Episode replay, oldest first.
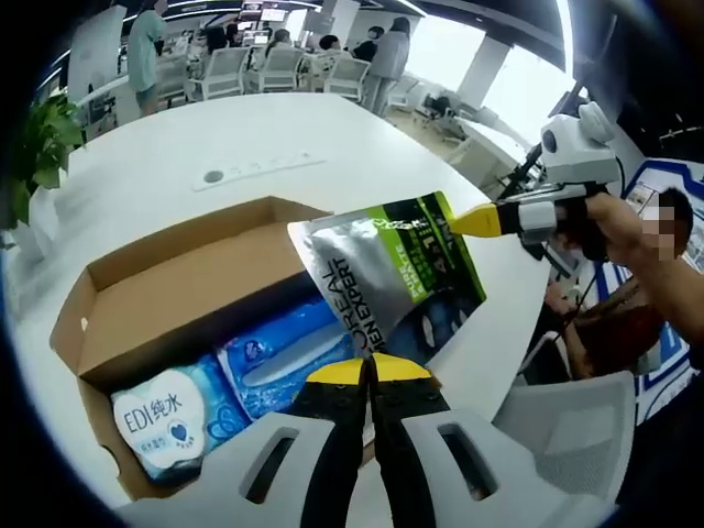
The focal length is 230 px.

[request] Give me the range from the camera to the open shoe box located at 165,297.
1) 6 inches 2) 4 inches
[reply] 1
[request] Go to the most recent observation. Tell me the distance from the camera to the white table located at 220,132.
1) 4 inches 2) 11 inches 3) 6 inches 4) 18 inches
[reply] 4
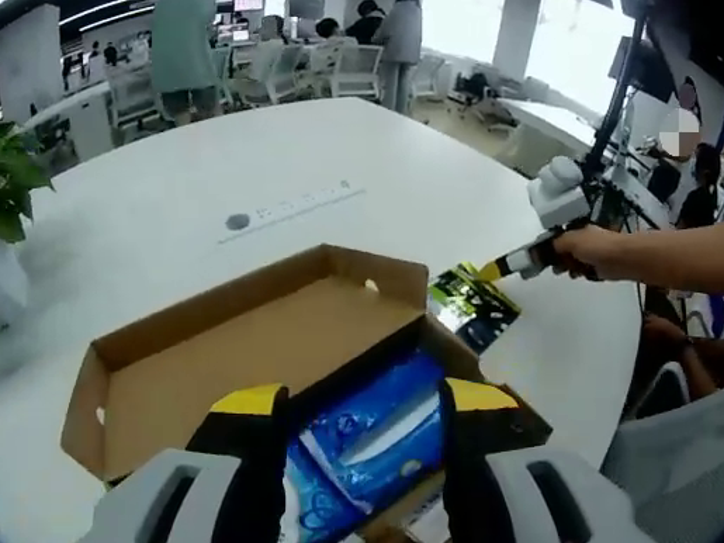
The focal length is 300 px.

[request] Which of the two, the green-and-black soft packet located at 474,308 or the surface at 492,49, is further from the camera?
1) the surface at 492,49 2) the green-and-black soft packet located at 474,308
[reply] 1
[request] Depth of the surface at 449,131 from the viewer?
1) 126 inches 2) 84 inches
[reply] 1
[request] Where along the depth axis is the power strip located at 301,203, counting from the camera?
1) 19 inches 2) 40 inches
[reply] 1
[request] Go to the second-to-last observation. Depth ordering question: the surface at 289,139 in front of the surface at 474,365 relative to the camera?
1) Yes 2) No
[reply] 2
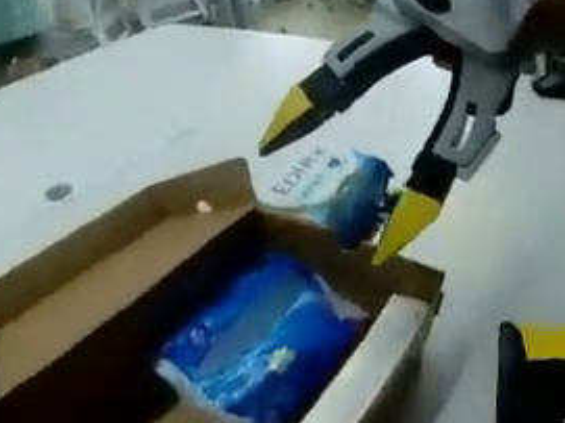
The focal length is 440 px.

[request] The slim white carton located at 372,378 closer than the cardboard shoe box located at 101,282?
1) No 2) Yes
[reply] 2
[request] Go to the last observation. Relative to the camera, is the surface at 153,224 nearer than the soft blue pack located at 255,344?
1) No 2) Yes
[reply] 1
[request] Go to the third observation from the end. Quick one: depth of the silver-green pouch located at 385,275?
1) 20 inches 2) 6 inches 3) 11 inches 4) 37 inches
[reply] 2
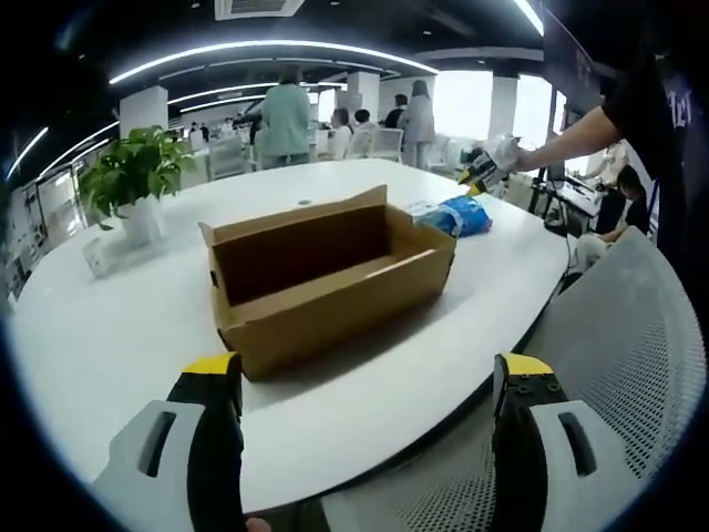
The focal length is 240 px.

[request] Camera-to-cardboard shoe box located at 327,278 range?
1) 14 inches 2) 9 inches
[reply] 1
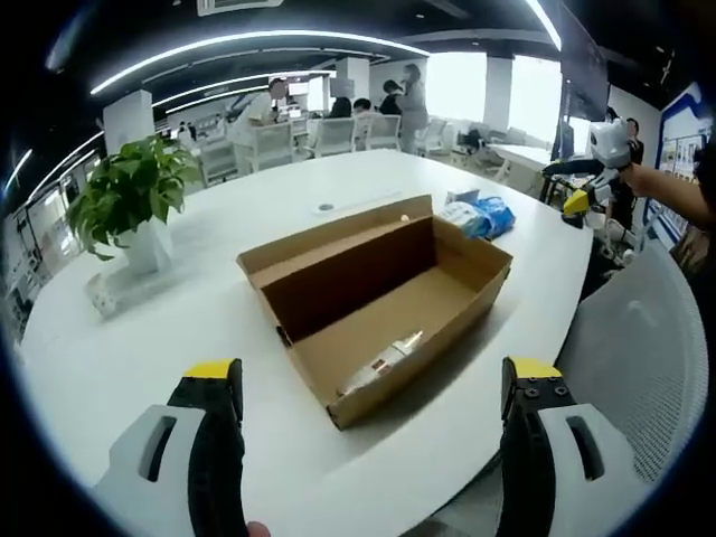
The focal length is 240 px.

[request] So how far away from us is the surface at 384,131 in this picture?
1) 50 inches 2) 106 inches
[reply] 2
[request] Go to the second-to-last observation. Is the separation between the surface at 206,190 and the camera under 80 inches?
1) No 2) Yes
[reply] 2
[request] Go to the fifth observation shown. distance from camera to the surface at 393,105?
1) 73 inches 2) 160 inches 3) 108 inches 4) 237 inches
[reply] 3
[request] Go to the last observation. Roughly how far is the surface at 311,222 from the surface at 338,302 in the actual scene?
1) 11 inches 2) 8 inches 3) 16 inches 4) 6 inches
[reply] 1
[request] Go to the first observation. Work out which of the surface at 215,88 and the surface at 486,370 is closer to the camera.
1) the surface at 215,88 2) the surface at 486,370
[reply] 2
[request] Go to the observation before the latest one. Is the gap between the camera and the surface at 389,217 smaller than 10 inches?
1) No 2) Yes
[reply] 1
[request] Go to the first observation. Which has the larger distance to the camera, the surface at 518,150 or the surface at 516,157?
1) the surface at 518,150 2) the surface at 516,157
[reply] 1
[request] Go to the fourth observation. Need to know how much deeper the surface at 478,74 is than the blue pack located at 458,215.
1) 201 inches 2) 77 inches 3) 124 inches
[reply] 3
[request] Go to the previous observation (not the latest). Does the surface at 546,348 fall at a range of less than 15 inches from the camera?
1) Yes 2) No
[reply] 1
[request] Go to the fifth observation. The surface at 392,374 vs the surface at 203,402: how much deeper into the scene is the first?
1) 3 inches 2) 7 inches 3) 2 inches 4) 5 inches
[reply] 4
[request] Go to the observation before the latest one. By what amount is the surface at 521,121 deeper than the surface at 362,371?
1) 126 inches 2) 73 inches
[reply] 1
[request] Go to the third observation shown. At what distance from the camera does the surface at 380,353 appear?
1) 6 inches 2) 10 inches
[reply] 2
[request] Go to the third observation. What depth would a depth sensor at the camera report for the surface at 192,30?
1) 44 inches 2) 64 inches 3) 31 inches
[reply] 1
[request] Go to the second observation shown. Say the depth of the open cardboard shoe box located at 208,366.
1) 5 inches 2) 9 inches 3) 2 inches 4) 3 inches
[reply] 2
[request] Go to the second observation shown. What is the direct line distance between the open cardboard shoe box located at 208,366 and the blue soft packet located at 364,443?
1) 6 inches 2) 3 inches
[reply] 1
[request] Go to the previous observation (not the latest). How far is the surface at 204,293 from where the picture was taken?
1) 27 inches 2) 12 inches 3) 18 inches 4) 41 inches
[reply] 2
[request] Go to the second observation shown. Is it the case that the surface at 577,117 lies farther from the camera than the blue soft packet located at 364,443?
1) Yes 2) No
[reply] 1
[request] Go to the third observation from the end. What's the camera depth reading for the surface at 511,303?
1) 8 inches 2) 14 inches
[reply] 2
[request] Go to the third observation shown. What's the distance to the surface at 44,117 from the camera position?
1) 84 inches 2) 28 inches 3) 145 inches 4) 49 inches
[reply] 2
